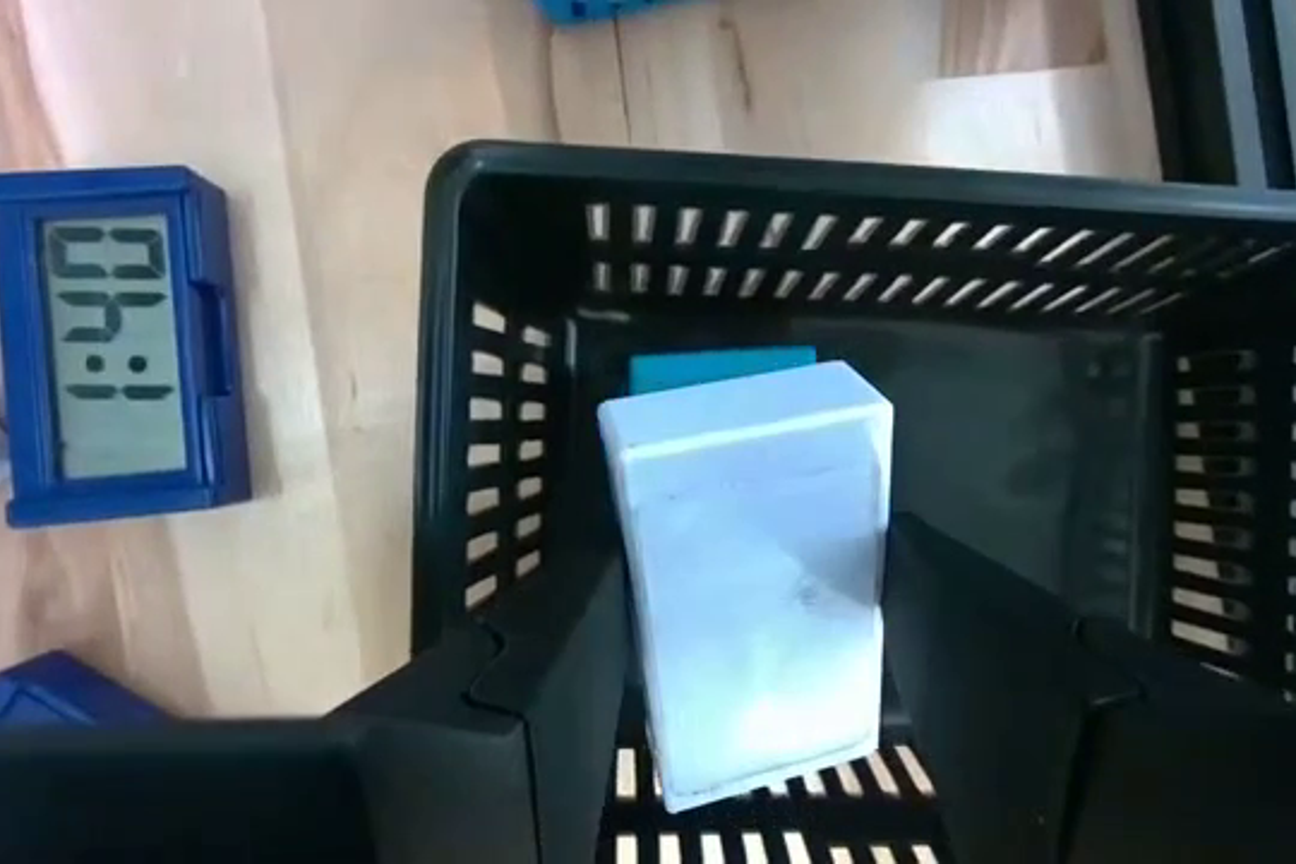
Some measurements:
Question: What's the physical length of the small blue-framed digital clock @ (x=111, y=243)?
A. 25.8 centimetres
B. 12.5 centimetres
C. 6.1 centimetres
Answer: C. 6.1 centimetres

